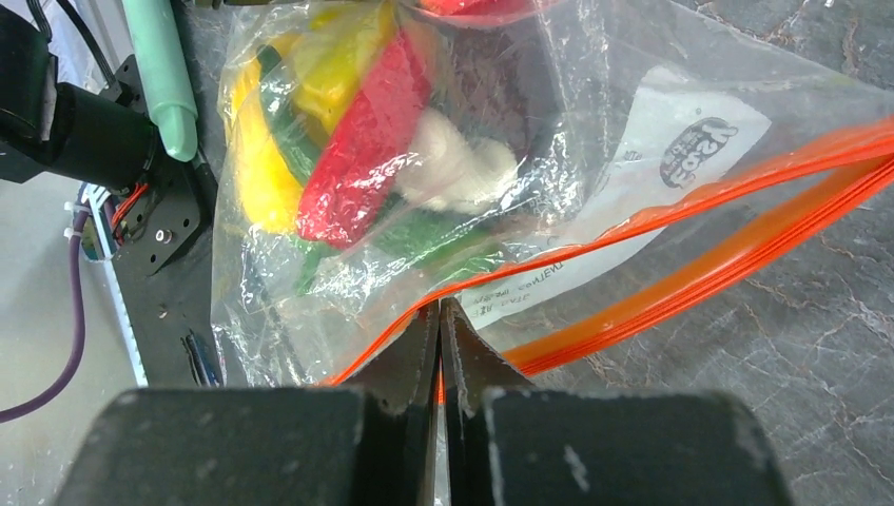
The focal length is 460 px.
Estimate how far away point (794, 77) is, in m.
0.180
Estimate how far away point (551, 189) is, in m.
0.202
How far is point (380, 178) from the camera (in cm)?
19.7
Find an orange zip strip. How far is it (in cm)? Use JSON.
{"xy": [830, 153], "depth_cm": 15.8}
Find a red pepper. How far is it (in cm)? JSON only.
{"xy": [362, 158], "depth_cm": 19.7}
